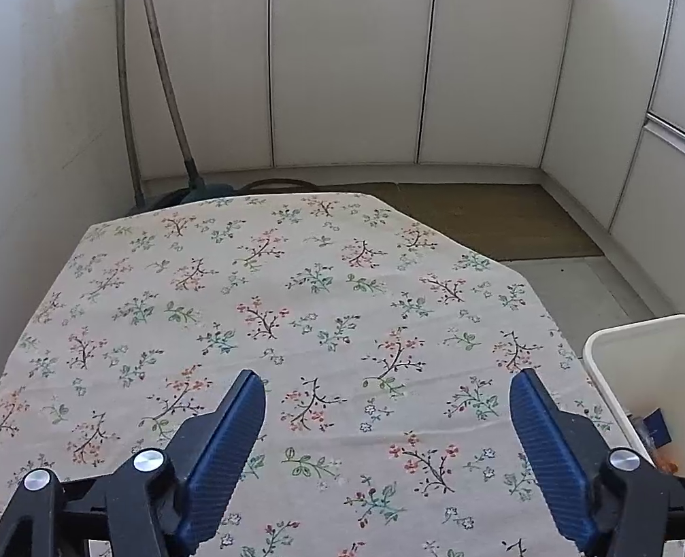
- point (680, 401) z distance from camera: 41.1 centimetres
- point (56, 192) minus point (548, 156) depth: -45.8 centimetres
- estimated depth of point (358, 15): 86.9 centimetres
